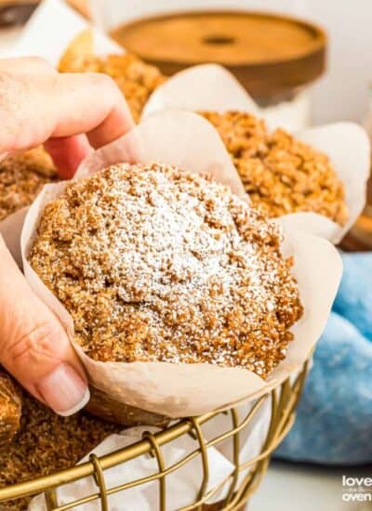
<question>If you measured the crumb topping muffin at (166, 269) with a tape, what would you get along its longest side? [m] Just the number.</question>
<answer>0.073</answer>
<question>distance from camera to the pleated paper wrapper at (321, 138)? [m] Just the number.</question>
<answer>0.428</answer>
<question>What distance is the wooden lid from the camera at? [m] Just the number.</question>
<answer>0.674</answer>
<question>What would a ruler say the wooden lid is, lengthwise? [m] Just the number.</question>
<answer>0.114</answer>
